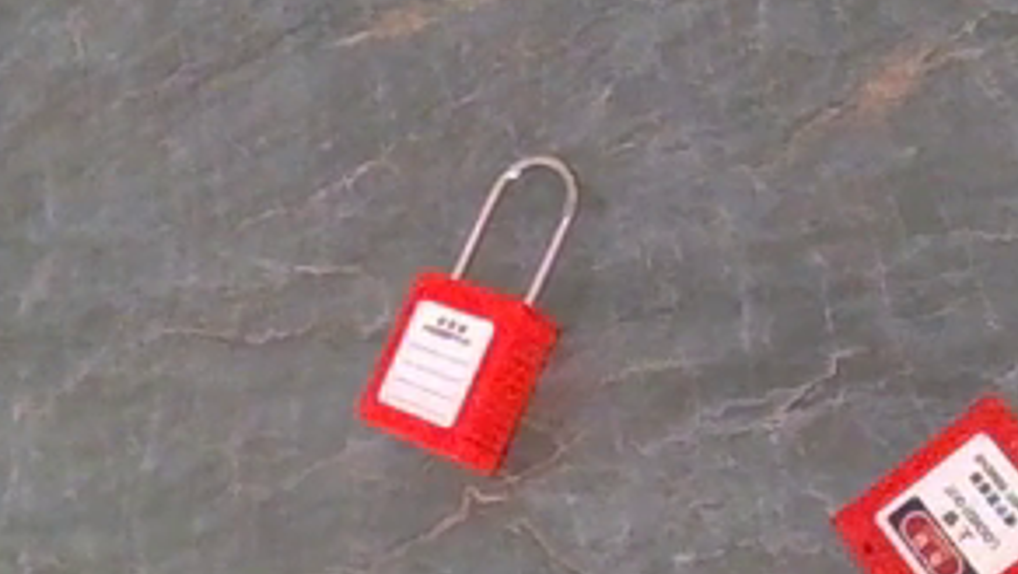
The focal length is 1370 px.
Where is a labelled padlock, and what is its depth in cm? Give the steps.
Position in the image: (467, 351)
Edges: (424, 274), (558, 333)
Apparent size = √((558 - 424)² + (333 - 274)²) = 146 px
Real size ≈ 4.0 cm
Distance from the camera = focal length · real size / apparent size = 1370 · 4.0 / 146 = 37.5 cm
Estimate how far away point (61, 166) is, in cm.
49.3
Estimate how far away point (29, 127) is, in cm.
50.8
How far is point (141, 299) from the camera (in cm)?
45.5
